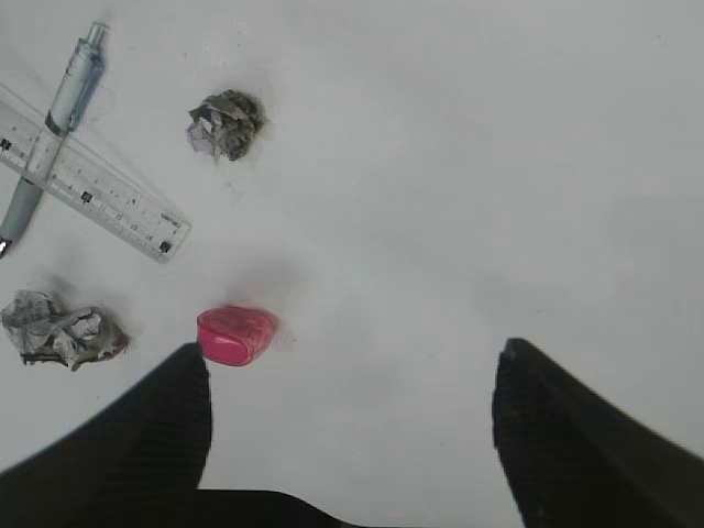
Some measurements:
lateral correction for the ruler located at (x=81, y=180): left
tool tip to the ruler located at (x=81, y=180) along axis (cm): 19.5
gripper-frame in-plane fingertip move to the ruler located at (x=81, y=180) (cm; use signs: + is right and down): [-14.5, 2.1]
